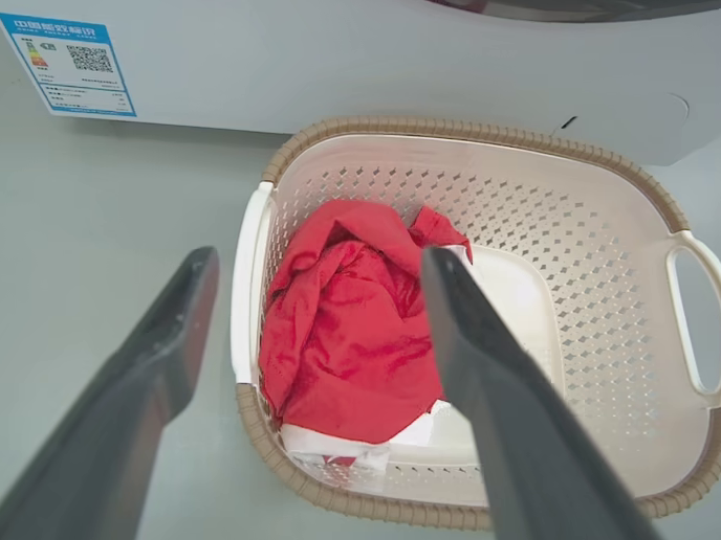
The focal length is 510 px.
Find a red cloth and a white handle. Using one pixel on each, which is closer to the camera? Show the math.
Red cloth: at (351, 384), depth ≈ 31.2 cm
White handle: at (244, 311), depth ≈ 27.6 cm
Compare the depths: 27.6 < 31.2
Closer: white handle
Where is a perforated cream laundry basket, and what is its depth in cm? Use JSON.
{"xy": [570, 220], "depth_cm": 40.0}
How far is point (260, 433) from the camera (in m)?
0.260
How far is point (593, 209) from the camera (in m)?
0.382
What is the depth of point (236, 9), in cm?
32.3
